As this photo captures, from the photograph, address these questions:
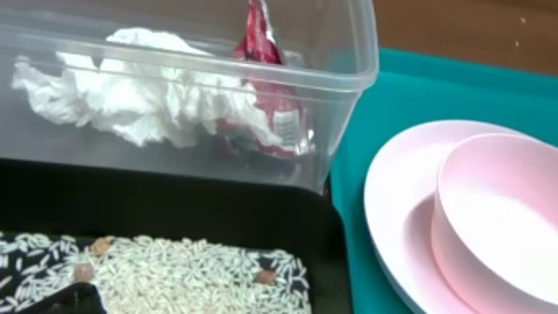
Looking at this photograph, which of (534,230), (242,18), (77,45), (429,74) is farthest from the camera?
(429,74)

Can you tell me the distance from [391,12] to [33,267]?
398 millimetres

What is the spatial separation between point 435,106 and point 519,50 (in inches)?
7.10

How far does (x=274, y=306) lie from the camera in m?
0.266

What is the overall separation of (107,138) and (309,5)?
0.607ft

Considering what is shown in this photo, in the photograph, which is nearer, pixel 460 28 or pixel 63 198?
pixel 63 198

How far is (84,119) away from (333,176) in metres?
0.144

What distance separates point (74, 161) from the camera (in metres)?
0.288

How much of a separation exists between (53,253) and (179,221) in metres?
0.058

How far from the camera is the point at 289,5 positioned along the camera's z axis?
0.394 meters

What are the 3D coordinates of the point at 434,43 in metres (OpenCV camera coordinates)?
(0.151, -0.110, 0.498)

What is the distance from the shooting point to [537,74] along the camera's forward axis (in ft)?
1.460

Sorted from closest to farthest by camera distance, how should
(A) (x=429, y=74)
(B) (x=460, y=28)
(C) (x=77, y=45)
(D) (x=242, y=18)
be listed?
(C) (x=77, y=45)
(D) (x=242, y=18)
(A) (x=429, y=74)
(B) (x=460, y=28)

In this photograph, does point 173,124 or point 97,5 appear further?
point 97,5

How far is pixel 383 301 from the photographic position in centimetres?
27.9

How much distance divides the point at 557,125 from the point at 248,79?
1.003 feet

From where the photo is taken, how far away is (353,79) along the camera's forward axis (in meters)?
0.239

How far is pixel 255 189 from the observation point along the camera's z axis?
270mm

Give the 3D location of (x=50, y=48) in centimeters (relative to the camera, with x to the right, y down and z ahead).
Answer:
(-9.2, -4.5, 23.1)

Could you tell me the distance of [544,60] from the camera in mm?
515

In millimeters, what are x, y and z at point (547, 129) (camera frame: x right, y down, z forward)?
(221, -22, 412)

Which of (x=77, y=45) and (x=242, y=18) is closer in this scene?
(x=77, y=45)

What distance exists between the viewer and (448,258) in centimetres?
26.8
